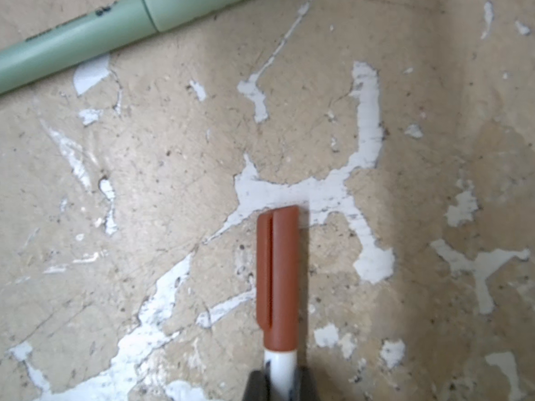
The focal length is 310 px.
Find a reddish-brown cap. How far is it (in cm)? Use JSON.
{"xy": [278, 250], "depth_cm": 9.1}
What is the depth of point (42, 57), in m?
0.103
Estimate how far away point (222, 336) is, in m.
0.101
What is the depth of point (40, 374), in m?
0.100
